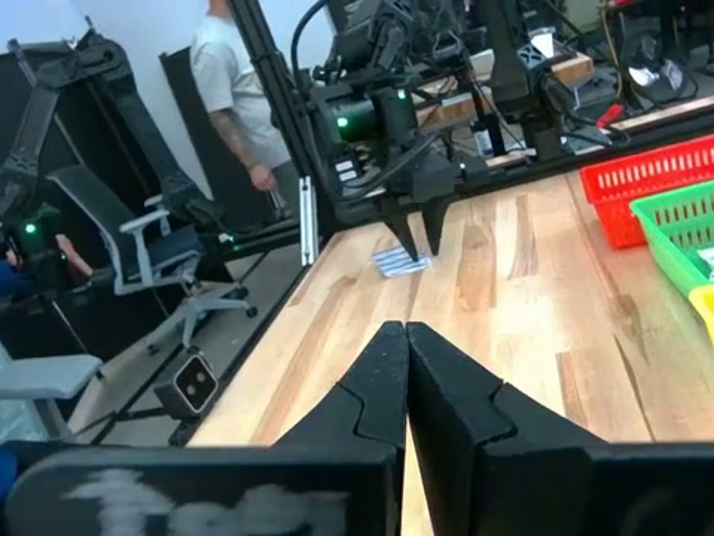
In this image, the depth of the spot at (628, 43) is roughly 339 centimetres.
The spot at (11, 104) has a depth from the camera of 259 centimetres.
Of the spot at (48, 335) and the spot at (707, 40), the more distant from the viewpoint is the spot at (707, 40).
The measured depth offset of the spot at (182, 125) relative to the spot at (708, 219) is 330 centimetres.
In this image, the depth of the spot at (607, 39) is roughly 342 centimetres.
